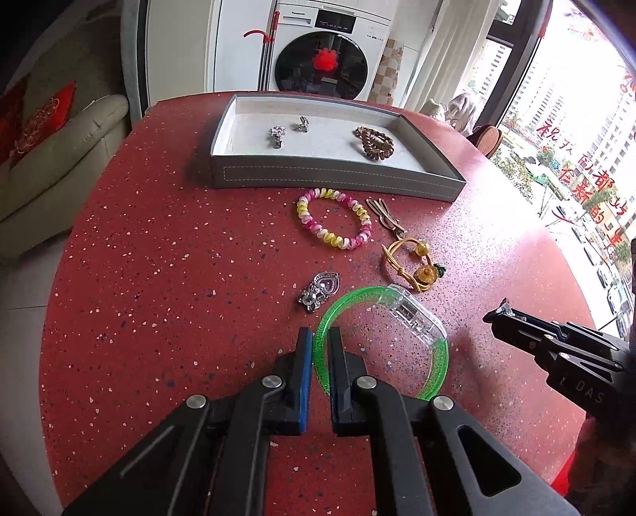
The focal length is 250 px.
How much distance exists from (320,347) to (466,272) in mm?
179

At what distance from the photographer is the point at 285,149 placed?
0.262 m

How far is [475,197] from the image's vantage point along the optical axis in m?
0.311

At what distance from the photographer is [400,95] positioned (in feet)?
4.038

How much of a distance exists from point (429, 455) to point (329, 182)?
0.226 m

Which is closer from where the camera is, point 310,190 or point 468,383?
point 468,383

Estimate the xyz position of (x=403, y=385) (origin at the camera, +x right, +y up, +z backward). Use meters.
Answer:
(0.054, -0.075, -0.143)

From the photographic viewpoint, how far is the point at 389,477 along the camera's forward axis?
1.57 inches

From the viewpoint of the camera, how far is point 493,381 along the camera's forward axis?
15.2cm

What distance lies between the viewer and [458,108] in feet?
2.426

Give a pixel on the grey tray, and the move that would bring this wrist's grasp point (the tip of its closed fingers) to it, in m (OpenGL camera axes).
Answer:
(338,179), offset (0.017, 0.124, -0.096)

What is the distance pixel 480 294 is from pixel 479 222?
0.125 meters

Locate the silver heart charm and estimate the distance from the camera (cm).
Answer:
(320,290), 16.3 cm

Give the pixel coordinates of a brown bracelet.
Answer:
[374,143]

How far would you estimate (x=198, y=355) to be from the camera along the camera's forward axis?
0.427 ft

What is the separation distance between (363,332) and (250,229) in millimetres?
117

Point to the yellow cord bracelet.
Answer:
(413,262)

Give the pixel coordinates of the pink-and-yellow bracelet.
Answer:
(334,218)

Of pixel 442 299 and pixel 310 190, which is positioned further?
pixel 310 190

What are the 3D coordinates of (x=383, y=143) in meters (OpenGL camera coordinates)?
(0.084, 0.171, -0.288)

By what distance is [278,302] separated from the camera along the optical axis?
0.523 feet

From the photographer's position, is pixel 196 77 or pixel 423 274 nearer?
pixel 423 274

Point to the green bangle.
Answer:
(378, 341)
